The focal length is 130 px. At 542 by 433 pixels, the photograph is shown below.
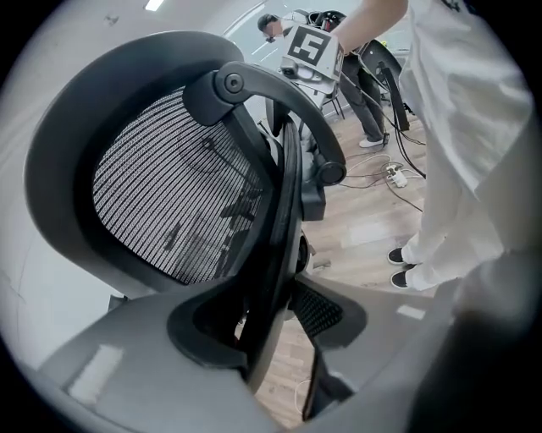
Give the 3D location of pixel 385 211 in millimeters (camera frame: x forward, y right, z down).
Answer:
(776, 879, -23)

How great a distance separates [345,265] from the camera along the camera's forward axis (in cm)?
78.5

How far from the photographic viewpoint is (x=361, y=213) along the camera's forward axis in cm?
89.6

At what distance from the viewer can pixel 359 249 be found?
78.3 centimetres

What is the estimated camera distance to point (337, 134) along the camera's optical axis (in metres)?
1.600

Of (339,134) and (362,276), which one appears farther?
(339,134)

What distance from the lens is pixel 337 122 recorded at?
1.767 meters

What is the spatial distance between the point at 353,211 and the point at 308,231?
0.426 meters

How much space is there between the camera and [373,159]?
1.037m

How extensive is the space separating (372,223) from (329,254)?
0.407 metres

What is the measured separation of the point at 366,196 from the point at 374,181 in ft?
0.619

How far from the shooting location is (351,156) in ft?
4.104

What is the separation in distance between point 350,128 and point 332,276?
196.8cm

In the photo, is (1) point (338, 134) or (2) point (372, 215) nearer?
(2) point (372, 215)

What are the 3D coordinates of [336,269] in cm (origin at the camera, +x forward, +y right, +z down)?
(81.1, 47.6, 39.7)

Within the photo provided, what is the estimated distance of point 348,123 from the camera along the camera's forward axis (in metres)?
1.571

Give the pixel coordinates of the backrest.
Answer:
(168, 195)

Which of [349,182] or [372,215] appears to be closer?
[372,215]
